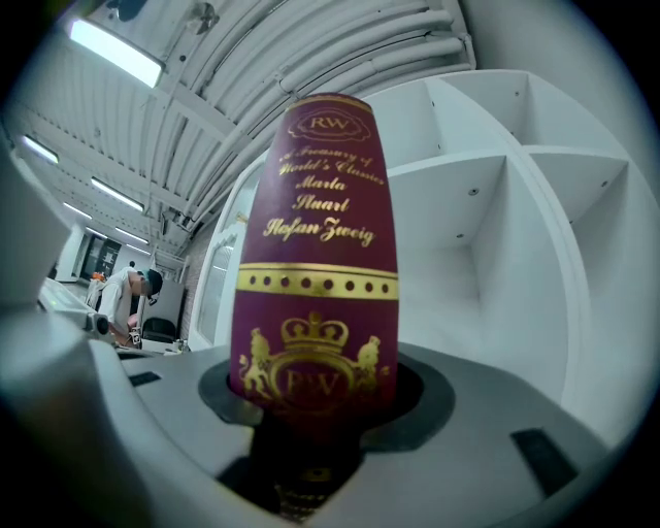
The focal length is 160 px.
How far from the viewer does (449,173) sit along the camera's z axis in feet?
0.453

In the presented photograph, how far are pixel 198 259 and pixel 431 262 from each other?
255.3 centimetres

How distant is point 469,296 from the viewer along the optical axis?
25.1cm

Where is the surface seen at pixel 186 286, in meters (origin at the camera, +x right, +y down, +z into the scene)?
(-2.245, 0.377, 1.904)

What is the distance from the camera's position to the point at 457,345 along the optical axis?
23.6 cm

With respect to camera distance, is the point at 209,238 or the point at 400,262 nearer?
the point at 400,262

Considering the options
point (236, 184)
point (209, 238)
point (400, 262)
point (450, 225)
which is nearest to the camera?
point (450, 225)

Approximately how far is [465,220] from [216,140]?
210.1 cm

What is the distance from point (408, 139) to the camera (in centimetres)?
33.8

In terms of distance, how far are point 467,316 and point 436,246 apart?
0.521 ft

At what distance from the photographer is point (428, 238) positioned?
0.900ft

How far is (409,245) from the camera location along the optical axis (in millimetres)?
310

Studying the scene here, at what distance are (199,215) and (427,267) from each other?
2.707 m

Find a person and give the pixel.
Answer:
(129,299)

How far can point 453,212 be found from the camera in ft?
0.642

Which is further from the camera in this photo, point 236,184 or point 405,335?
point 236,184

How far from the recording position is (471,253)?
0.875 feet

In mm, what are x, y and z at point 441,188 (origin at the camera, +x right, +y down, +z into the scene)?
(140, -93, 160)
